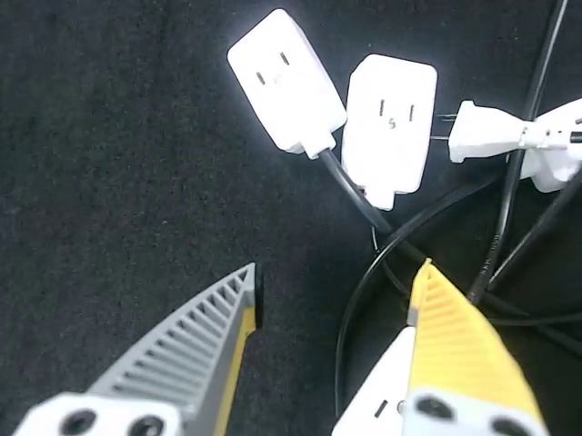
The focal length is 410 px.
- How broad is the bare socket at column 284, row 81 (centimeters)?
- 3.1 cm
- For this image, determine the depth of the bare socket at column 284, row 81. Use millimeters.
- 157 mm
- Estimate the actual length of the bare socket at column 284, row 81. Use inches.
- 2.1 in
